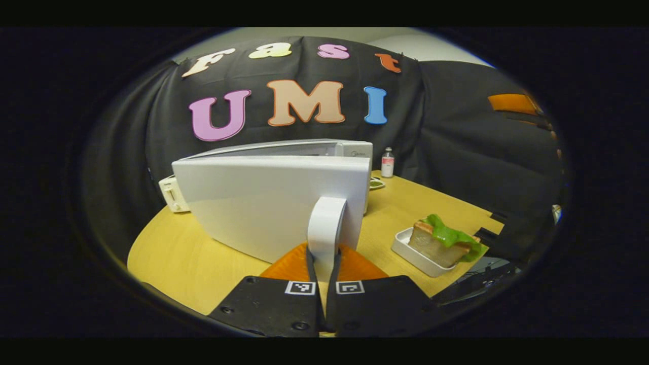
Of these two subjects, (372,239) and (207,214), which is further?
(372,239)

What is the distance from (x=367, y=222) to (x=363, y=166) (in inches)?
12.30

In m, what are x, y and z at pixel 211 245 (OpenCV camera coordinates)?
(-0.269, 0.156, 0.289)

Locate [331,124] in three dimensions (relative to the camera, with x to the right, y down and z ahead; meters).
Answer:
(0.032, -0.336, 0.720)

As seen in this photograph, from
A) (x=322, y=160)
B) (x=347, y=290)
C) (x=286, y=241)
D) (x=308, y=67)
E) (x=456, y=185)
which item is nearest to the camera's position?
(x=347, y=290)

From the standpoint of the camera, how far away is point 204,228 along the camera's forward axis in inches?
10.01

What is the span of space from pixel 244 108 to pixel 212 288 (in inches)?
28.42

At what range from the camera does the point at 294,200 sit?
14.5 centimetres

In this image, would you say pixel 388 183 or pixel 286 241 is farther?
pixel 388 183

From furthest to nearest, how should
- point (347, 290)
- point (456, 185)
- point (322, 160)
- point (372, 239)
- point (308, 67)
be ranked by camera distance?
point (456, 185) → point (308, 67) → point (372, 239) → point (322, 160) → point (347, 290)

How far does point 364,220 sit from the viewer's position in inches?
15.86

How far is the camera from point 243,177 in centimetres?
14.8

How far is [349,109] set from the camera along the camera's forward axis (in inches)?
27.91

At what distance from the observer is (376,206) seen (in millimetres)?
481

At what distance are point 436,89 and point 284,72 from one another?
3.051 ft

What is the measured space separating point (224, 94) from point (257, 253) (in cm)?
72.9

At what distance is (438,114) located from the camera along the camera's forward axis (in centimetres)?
71.1

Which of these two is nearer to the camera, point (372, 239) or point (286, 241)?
point (286, 241)

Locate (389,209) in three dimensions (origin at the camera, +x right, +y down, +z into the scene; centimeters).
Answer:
(19.4, 7.6, 45.9)

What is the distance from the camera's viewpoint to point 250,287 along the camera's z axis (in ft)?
0.213

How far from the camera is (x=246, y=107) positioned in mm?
562

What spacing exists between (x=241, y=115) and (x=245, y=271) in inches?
26.10

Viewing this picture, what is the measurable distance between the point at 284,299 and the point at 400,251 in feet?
0.902
